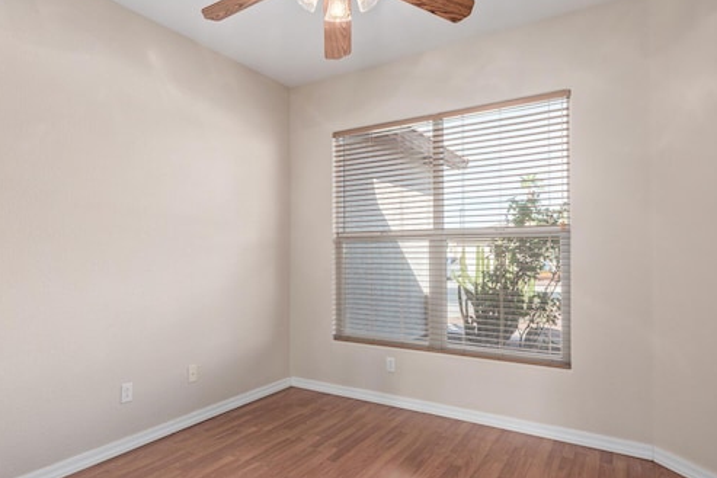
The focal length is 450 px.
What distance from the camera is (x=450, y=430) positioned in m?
3.15

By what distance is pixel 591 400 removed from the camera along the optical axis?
293 cm

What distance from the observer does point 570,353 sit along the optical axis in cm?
302

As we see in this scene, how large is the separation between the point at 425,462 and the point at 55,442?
210 cm

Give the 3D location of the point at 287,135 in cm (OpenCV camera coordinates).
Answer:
(-68, -97, 421)

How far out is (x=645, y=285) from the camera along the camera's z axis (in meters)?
2.80

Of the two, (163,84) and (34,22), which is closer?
(34,22)

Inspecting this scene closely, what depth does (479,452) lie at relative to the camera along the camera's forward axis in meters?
2.82

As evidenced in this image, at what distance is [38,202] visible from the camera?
2.31 m

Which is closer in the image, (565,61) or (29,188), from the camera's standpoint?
(29,188)

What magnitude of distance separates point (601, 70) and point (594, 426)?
2.25 m

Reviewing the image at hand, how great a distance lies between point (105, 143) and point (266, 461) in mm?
2159

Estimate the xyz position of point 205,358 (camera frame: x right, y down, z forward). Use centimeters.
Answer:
(-116, 90, 329)

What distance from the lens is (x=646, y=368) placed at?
2.78m

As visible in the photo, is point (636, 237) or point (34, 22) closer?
point (34, 22)

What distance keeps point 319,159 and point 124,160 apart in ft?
5.76

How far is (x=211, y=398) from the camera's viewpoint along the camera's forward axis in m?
3.33

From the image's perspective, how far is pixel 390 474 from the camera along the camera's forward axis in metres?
2.53

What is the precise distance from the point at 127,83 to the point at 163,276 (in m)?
1.28

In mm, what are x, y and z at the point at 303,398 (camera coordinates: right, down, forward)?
(-482, 1366, 3784)

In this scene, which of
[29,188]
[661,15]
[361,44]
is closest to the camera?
[29,188]

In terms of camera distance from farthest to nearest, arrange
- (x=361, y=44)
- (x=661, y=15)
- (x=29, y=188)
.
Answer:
(x=361, y=44), (x=661, y=15), (x=29, y=188)

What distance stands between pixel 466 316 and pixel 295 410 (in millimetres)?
1515
